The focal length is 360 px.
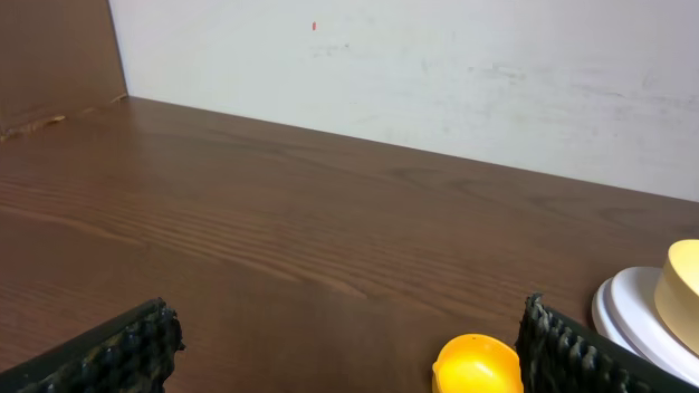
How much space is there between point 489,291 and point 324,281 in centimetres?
15.6

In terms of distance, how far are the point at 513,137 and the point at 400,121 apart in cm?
17.9

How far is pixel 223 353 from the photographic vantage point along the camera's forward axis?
0.259 meters

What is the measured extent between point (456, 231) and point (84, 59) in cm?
62.3

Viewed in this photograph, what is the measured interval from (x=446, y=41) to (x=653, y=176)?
389mm

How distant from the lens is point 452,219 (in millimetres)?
438

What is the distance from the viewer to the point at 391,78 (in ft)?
1.836

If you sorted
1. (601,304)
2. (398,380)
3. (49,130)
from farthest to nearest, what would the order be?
(49,130) > (601,304) > (398,380)

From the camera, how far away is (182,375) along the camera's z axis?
0.794ft

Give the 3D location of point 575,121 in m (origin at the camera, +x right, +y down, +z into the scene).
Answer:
(0.340, -0.113, 0.538)

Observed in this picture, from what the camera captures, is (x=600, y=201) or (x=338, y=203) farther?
(x=600, y=201)

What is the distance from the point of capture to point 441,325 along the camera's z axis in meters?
0.301

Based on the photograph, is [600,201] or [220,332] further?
[600,201]

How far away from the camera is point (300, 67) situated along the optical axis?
1.902ft

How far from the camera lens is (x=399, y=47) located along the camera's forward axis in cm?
53.6

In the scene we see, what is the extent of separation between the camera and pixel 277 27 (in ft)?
1.828

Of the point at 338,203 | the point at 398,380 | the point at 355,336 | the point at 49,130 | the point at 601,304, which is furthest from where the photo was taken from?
the point at 49,130

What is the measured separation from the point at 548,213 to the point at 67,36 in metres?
0.736

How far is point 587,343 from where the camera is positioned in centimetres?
7.3

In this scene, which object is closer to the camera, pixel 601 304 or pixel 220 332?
pixel 220 332

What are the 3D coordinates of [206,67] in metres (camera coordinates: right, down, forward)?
(-0.242, -0.218, 0.611)

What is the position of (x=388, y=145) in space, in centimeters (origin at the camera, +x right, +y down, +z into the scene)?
(6.4, -8.5, 60.6)

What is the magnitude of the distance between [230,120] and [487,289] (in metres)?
0.491
